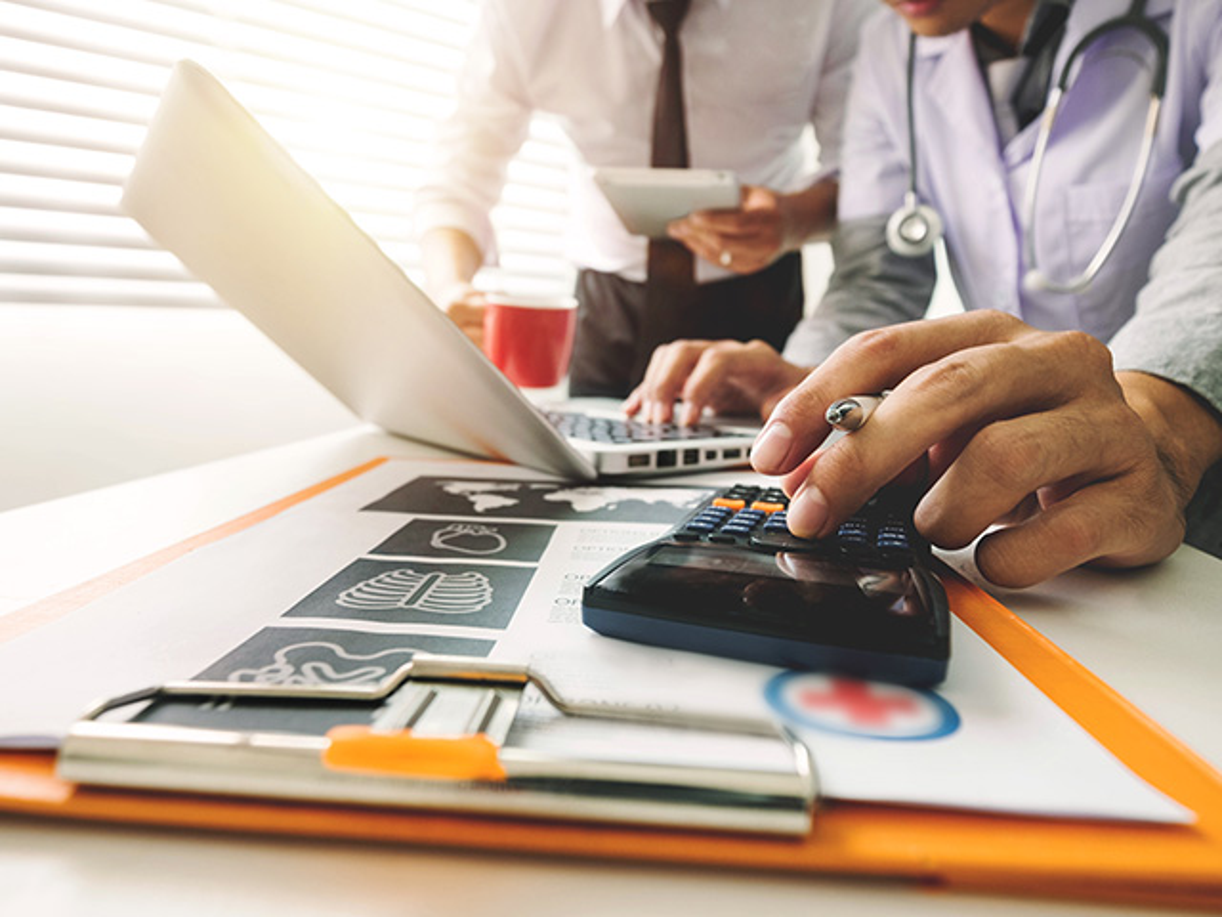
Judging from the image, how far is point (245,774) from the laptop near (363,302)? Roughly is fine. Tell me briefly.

A straight line from point (245,774) to the laptop near (363,302) would be 11 inches long.

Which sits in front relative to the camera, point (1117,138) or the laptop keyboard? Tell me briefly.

Of point (1117,138) and the laptop keyboard, nearest the camera position is the laptop keyboard.

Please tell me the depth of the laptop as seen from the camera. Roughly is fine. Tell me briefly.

The distance between the lens and the laptop is 20 inches.

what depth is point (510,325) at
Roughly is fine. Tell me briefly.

The depth of point (510,325) is 35 inches.

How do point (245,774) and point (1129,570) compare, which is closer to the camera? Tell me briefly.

Of point (245,774) and point (1129,570), the one in front from the camera's view is point (245,774).

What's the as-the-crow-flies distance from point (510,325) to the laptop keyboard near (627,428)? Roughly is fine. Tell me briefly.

Point (510,325) and the laptop keyboard near (627,428) are 10 inches apart.

